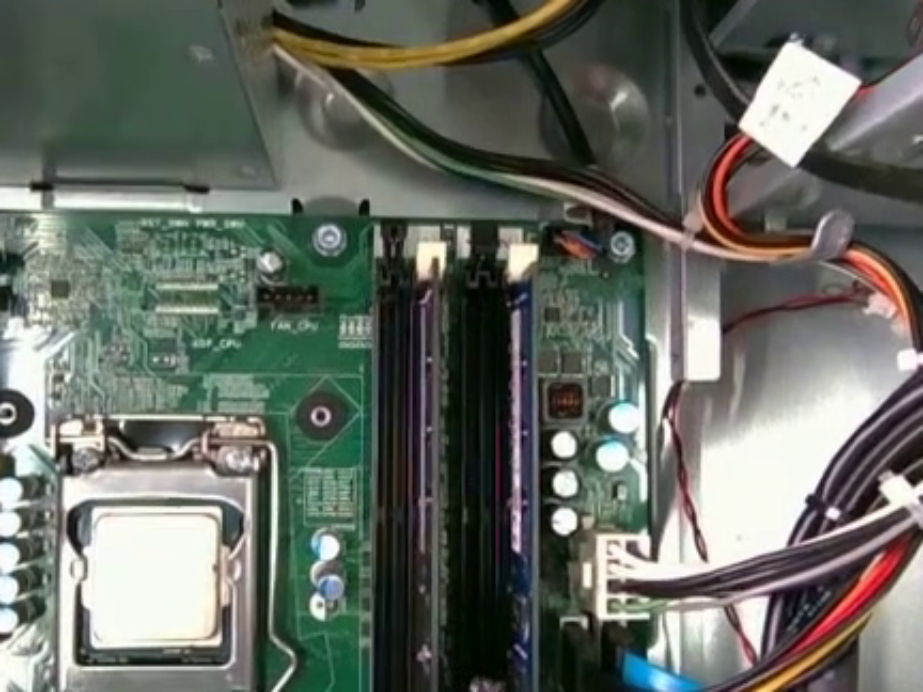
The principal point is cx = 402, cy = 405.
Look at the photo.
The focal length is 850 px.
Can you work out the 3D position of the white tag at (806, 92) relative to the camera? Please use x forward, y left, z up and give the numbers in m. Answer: [0.139, -0.067, 0.051]
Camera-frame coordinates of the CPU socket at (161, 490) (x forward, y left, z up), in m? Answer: [0.198, 0.057, -0.020]
